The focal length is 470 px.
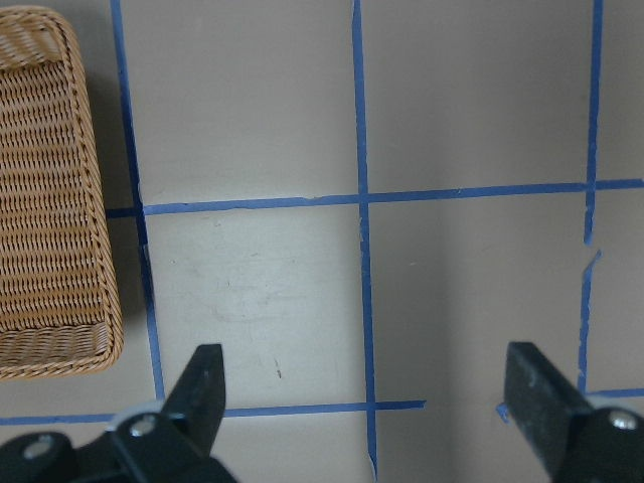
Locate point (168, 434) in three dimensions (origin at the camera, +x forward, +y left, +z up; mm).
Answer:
(98, 34, -40)

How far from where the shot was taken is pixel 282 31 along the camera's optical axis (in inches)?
18.22

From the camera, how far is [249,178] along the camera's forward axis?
487 millimetres

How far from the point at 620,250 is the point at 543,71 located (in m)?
0.204

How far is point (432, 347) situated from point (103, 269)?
347 millimetres

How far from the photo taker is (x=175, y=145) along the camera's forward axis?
18.97 inches

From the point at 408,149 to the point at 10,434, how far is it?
1.802 ft

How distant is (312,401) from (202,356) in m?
0.422

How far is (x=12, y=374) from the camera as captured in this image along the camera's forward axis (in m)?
0.462

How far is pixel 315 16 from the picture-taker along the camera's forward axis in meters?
0.460

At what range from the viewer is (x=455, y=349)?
517 mm

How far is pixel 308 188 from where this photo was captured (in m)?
0.489

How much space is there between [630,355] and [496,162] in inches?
10.42

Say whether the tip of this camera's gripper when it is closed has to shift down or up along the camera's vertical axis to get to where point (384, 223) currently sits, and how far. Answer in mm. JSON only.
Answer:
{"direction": "up", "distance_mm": 56}

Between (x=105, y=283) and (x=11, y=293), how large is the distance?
0.131 meters

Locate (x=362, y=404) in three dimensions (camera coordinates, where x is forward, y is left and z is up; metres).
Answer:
(0.528, -0.036, -0.184)

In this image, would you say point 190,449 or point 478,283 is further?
point 478,283

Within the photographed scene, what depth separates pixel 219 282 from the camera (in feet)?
1.660

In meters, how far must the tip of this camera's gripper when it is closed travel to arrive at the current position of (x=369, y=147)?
0.350

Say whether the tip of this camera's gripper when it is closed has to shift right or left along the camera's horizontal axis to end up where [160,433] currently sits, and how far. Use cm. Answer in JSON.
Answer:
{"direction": "left", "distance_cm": 4.7}

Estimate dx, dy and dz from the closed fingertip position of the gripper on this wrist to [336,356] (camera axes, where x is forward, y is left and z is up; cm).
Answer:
(36.0, 0.5, -9.0)

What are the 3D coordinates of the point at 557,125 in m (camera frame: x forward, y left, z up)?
(0.477, -0.231, 0.117)

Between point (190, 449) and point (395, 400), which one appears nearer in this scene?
point (190, 449)

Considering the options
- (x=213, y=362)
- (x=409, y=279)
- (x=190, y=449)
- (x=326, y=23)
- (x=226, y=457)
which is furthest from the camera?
(x=226, y=457)

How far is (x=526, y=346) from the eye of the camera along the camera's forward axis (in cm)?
13.8

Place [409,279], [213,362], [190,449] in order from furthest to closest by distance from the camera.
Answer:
1. [409,279]
2. [213,362]
3. [190,449]

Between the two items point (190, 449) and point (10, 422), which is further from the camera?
point (10, 422)
